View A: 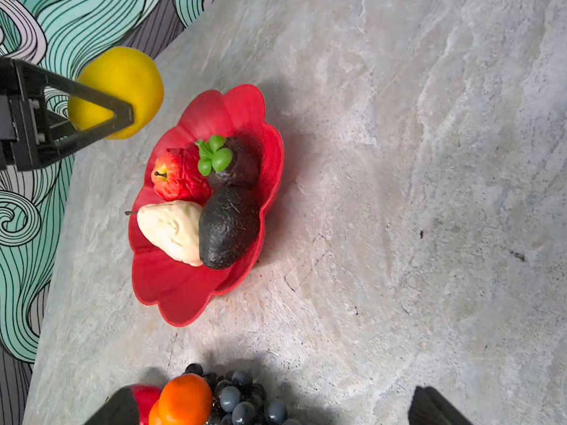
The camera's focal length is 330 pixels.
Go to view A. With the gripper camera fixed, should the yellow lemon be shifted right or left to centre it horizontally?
Right
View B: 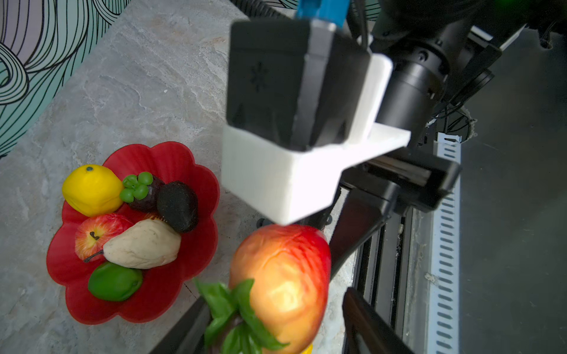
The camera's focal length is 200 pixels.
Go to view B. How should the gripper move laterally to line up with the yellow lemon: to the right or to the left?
Left
